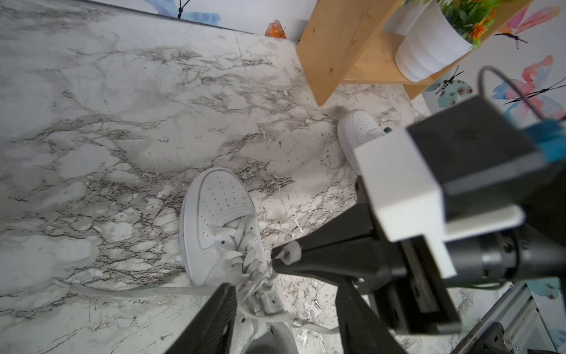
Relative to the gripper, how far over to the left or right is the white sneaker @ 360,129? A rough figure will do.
My estimate is 0.15 metres to the right.
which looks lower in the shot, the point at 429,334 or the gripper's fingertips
In the shot, the point at 429,334 appears lower than the gripper's fingertips.
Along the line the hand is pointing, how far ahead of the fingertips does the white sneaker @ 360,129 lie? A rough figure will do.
Something like 0.34 metres.
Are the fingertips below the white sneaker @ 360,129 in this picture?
Yes.
